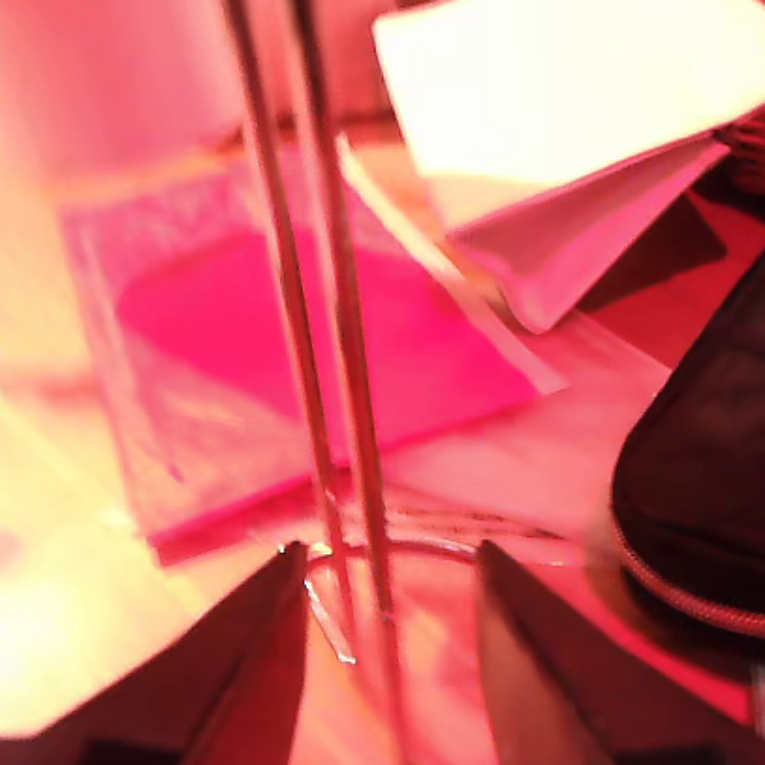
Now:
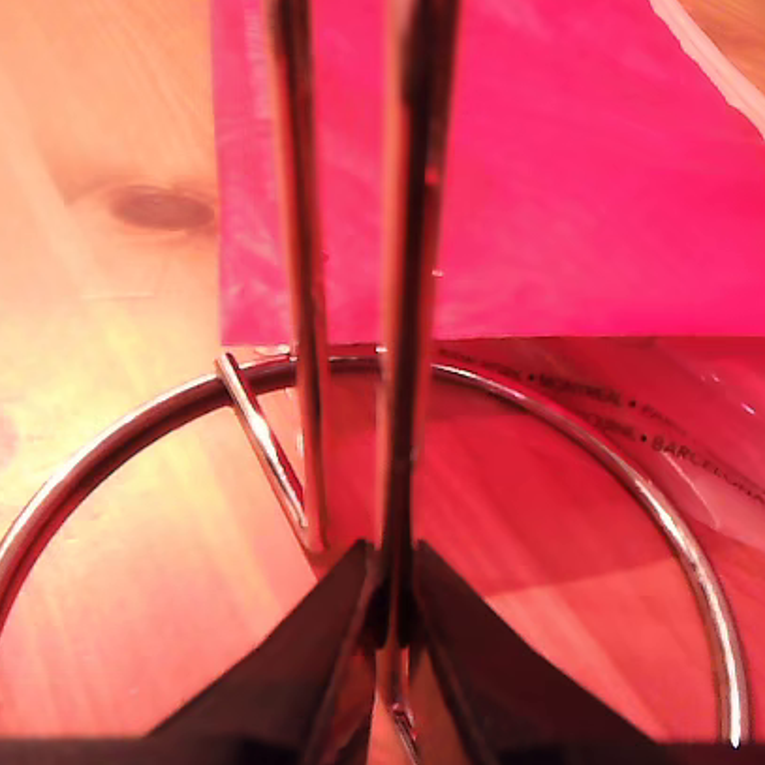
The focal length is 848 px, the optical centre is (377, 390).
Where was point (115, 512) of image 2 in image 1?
[88, 565]
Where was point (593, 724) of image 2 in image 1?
on the gripper
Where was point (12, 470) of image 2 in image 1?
[22, 559]
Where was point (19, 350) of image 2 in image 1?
[7, 494]
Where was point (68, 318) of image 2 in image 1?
[32, 469]
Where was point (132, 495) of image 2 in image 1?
[96, 554]
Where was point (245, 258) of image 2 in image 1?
[133, 408]
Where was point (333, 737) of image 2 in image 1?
on the gripper
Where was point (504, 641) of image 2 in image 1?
on the gripper
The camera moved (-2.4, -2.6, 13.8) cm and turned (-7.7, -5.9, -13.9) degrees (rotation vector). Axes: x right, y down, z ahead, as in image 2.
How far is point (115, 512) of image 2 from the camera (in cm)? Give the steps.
Same point in image 1: (88, 565)
Lens distortion: small
Corrected for the turn = (88, 565) rotated by (7.7, 5.9, 13.9) degrees = (167, 386)
Parallax in y = 386 - 512 = -126 px
Pixels from centre = 386 - 390 = -4 px
Depth = (focal length × move down - pixels from centre × move ahead) / parallax = (848 × (-2.6) - (-4) × 13.8) / (-126) = (-2204.8 - (-55.2)) / (-126) = -2149.6 / (-126) = 17.1 cm
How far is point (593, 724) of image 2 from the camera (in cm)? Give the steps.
Same point in image 1: it moves with the camera, so can't triangulate
Estimated depth ≈ 8.0 cm
